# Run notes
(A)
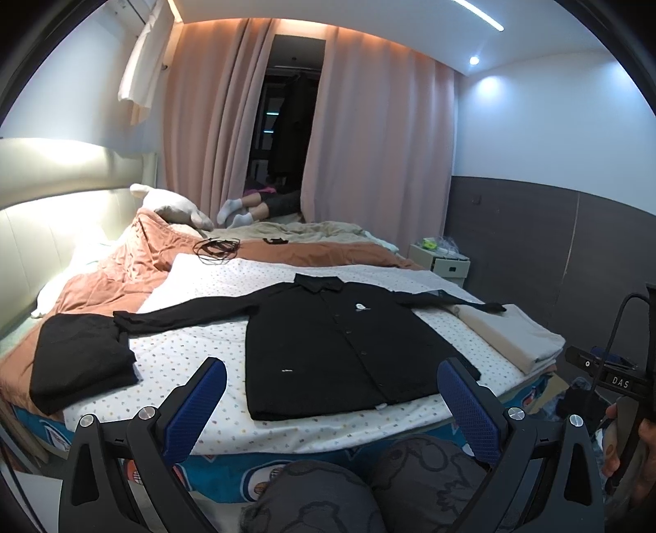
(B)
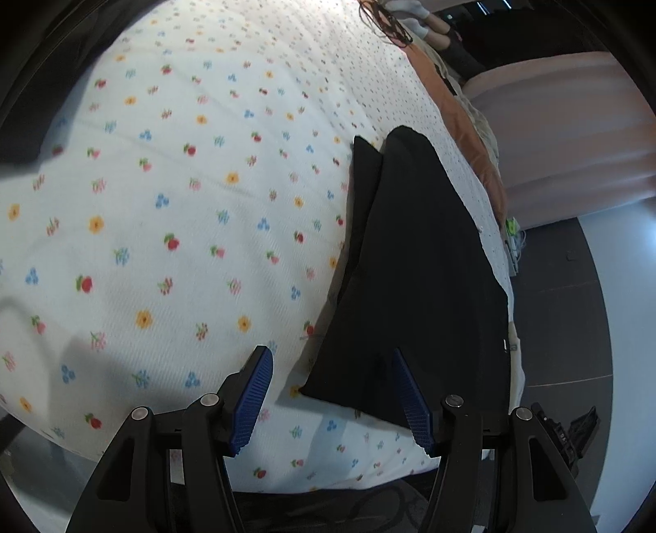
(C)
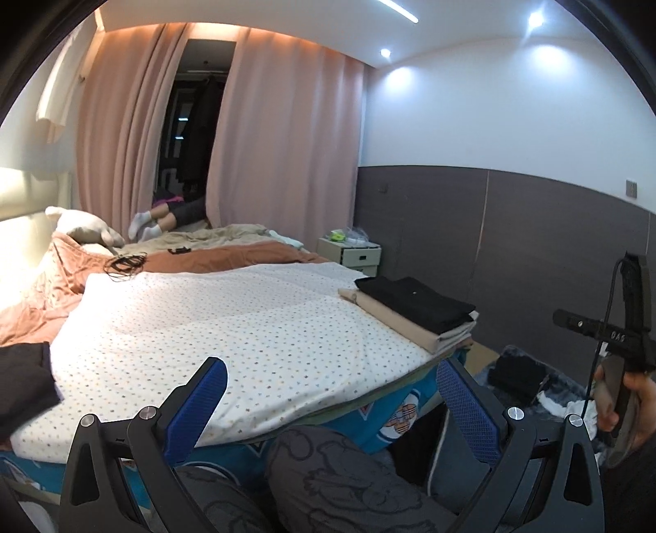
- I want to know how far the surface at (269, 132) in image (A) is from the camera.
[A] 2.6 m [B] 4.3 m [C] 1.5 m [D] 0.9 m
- [A]
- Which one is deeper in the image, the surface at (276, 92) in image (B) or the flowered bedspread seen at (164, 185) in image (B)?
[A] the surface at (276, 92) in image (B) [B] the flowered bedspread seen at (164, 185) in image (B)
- [A]
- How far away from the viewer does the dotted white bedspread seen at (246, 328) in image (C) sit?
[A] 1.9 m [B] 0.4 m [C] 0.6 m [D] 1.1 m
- [C]
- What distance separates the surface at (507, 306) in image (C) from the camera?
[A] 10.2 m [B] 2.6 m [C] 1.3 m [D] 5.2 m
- [C]
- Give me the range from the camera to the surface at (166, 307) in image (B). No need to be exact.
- 0.1 m
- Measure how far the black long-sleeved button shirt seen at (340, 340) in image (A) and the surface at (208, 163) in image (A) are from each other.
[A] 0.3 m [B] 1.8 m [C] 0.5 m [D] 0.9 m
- [B]
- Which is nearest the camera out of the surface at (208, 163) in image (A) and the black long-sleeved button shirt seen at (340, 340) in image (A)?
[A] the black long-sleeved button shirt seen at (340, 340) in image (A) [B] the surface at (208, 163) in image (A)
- [A]
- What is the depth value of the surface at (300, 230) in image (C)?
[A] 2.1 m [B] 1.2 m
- [A]
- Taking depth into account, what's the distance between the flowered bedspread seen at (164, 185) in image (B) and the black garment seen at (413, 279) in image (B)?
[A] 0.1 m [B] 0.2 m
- [B]
